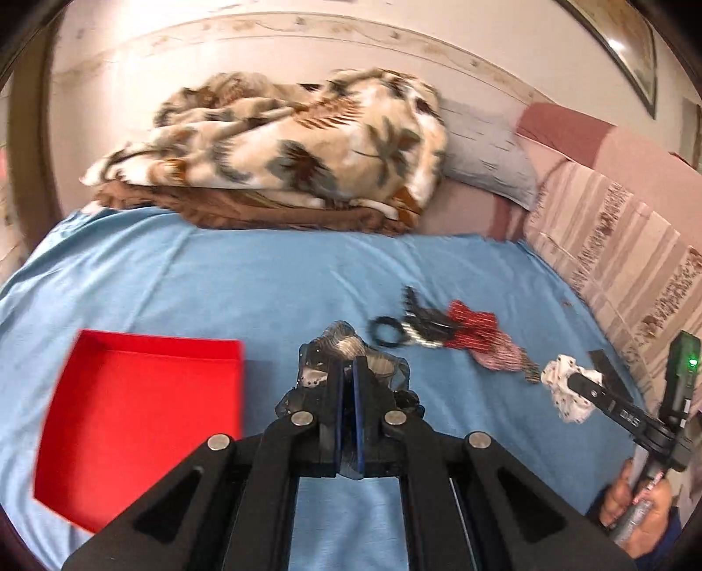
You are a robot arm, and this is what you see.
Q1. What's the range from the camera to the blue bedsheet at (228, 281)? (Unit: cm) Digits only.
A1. 39.4

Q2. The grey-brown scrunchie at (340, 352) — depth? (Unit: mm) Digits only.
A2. 125

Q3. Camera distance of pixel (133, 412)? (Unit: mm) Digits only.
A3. 198

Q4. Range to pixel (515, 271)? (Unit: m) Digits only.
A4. 0.583

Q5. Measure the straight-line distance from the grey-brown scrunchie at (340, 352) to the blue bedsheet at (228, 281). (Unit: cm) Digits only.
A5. 32.9

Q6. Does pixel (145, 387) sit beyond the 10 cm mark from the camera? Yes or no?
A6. Yes

